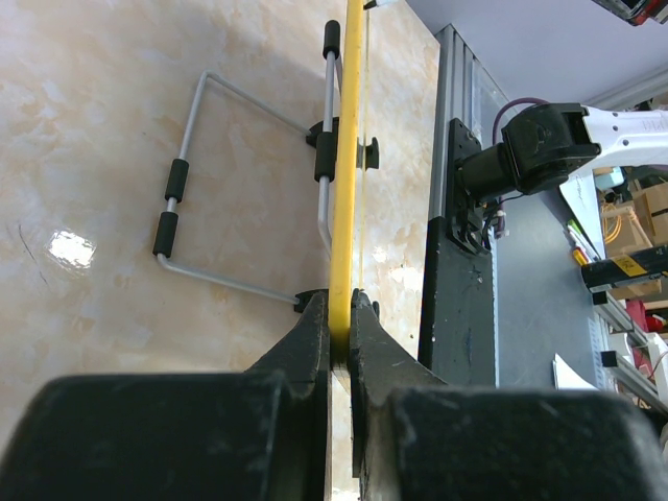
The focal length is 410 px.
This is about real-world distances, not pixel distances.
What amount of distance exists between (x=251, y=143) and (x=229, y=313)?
13.2cm

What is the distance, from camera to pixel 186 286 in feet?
0.81

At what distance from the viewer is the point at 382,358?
0.09 metres

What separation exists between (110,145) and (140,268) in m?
0.07

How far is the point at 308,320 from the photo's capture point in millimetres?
113

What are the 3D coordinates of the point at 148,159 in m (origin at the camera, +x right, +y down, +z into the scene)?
(-0.118, -0.057, 0.250)

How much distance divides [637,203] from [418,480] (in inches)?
174.92

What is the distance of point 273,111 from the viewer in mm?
332

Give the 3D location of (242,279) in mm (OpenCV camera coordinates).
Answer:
(-65, 19, 274)

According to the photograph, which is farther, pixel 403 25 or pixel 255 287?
pixel 403 25

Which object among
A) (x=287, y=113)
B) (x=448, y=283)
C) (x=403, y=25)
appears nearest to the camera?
(x=287, y=113)

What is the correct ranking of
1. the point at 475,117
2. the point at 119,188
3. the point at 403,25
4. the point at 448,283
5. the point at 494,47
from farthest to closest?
the point at 494,47
the point at 475,117
the point at 403,25
the point at 448,283
the point at 119,188

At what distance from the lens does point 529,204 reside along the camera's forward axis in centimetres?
69.6

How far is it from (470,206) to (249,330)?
34.7 centimetres

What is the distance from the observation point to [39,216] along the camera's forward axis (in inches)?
7.95

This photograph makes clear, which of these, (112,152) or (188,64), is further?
(188,64)

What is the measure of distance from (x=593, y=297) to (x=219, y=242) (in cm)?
79.1

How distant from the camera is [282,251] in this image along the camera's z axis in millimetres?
304

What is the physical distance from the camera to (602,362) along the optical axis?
28.98 inches

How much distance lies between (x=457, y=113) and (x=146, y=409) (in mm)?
623

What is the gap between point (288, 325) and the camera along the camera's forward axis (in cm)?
29.1

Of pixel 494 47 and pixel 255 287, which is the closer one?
pixel 255 287

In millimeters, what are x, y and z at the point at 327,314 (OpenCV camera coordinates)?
(-3, 18, 117)
